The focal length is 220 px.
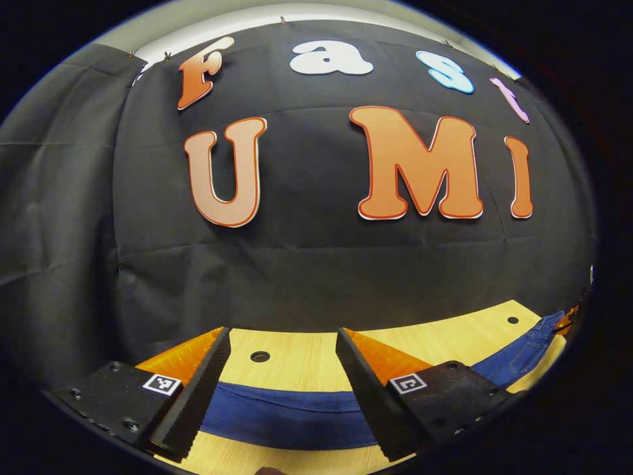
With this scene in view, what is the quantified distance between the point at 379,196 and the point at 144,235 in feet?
2.178

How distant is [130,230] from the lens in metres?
0.450

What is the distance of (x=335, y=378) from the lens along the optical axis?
16.25 inches

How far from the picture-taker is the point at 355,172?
0.468m

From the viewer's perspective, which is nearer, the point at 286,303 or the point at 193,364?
the point at 193,364

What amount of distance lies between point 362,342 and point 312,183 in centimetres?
42.2

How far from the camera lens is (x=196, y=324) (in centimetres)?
58.4

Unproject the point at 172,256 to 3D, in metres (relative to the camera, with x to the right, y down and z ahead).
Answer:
(-0.431, 0.066, 0.527)

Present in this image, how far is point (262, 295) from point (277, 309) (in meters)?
0.071

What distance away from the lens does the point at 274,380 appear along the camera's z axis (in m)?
0.398

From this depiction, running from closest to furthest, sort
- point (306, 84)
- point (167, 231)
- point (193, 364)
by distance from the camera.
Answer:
point (193, 364), point (306, 84), point (167, 231)

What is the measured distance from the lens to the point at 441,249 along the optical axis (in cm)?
53.1

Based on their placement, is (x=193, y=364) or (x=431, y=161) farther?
(x=431, y=161)

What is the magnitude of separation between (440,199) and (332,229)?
0.977 ft

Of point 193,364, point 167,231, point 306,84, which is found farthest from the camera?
point 167,231

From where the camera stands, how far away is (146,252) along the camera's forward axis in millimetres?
483

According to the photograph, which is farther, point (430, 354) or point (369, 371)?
point (430, 354)

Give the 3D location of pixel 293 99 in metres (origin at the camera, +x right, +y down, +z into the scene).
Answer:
(-0.039, -0.387, 0.418)

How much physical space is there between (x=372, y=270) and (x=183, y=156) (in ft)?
2.172

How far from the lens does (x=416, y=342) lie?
54.1cm

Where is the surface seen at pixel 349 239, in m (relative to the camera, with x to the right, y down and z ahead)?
(0.083, 0.004, 0.519)

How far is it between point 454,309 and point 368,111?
0.754m

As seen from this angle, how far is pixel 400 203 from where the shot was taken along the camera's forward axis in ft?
1.567
